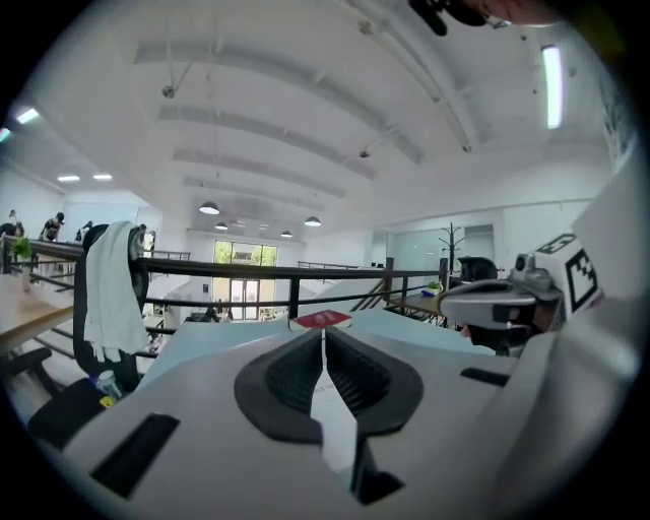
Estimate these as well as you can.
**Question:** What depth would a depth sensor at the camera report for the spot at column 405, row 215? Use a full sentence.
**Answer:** From the lens, the spot at column 405, row 215 is about 3.62 metres away.

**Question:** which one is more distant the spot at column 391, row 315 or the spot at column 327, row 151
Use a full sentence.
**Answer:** Between the spot at column 327, row 151 and the spot at column 391, row 315, the one that lies farther from the camera is the spot at column 327, row 151.

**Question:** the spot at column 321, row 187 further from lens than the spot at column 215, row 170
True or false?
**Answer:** True.

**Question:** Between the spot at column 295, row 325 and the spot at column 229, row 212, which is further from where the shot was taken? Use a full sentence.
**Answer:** Of the spot at column 229, row 212 and the spot at column 295, row 325, the more distant from the viewpoint is the spot at column 229, row 212.

